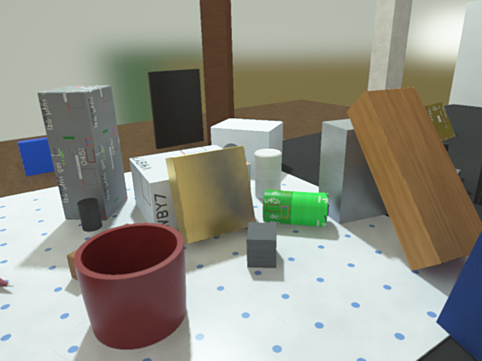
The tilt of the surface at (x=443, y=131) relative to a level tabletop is 61 deg.
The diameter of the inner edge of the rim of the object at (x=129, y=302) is 5.8 centimetres.
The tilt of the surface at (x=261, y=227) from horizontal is 0 deg.
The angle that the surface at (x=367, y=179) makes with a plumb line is 0 deg.
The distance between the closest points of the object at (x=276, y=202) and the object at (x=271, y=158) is 3.3 centimetres.
